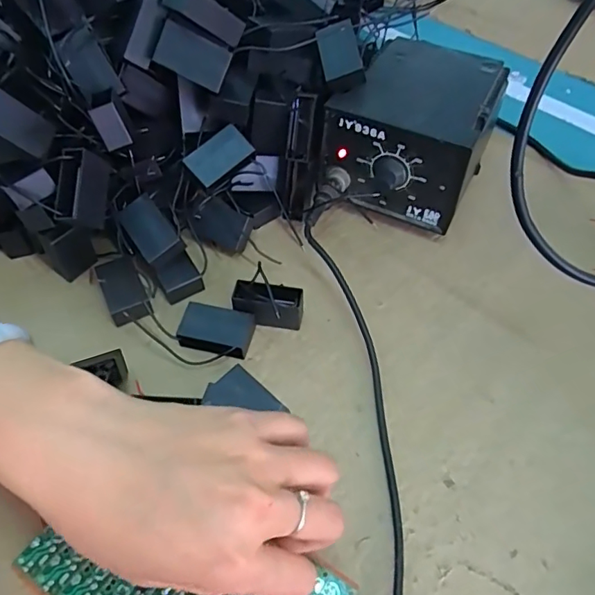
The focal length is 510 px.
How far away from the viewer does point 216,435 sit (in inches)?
8.72

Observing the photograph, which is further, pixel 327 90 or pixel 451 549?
pixel 327 90

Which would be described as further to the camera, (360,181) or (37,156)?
(360,181)

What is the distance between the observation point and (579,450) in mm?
319

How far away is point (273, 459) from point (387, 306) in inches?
7.24

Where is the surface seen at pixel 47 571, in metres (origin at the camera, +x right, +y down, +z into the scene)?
(-0.132, 0.145, 0.270)

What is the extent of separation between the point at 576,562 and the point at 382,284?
0.695ft

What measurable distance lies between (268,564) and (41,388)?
11.9cm

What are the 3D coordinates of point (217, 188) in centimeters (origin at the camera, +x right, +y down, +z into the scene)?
(-6.0, -8.2, 38.6)

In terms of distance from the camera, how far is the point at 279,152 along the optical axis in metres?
0.408

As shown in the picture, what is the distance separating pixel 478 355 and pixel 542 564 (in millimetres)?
129

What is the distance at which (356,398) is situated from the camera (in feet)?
1.117

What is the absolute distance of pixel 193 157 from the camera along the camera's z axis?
37.9 centimetres

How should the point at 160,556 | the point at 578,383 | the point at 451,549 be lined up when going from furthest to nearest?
1. the point at 578,383
2. the point at 451,549
3. the point at 160,556

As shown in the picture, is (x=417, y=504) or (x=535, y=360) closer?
(x=417, y=504)

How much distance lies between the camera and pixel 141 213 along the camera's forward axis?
378mm

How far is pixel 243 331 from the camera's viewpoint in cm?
35.2

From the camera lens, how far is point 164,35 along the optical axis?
340 mm

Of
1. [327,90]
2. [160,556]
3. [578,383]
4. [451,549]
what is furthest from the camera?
[327,90]

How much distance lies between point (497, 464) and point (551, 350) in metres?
0.092

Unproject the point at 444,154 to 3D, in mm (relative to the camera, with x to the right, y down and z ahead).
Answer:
(103, -100, 360)

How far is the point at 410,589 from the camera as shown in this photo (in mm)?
274
